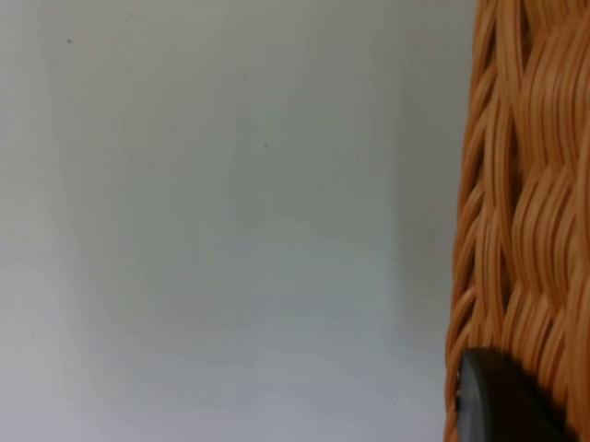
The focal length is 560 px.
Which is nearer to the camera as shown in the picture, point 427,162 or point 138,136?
point 138,136

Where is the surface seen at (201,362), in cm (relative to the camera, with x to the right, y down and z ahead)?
(-4.4, 6.0, 25.7)

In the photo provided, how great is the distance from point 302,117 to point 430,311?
124mm

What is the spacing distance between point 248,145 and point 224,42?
0.04m

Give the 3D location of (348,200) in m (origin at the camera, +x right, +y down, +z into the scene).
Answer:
(0.024, -0.015, 0.275)

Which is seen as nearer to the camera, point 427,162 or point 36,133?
point 36,133

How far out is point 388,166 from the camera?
282 millimetres

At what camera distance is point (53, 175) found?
225 mm

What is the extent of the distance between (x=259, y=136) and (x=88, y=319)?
0.11 m

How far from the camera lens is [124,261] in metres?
0.24

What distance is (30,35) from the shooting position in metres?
0.22

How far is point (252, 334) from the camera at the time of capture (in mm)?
265

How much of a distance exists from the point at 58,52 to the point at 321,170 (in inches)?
4.76

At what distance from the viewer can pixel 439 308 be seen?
0.30 meters

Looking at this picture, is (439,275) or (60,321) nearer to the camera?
(60,321)

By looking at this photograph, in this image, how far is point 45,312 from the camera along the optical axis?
23.0 cm

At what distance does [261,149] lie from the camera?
0.26 m

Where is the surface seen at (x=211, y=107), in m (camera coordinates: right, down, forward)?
(-0.038, -0.054, 0.245)

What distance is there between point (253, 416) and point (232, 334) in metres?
0.04

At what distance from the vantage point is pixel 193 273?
251 mm

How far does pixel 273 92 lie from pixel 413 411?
0.18m
